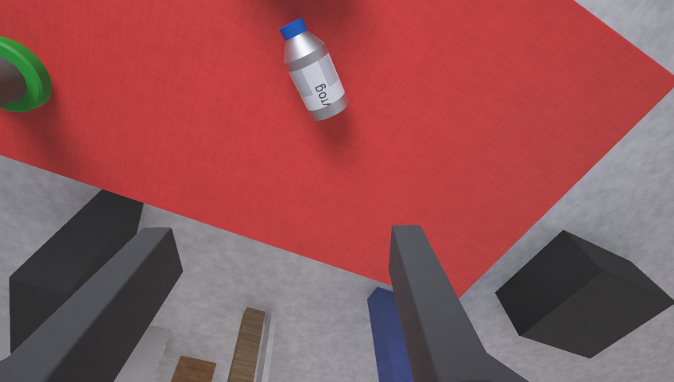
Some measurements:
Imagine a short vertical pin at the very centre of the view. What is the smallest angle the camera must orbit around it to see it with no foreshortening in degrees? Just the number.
57

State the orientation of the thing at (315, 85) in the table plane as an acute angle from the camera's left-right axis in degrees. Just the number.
67

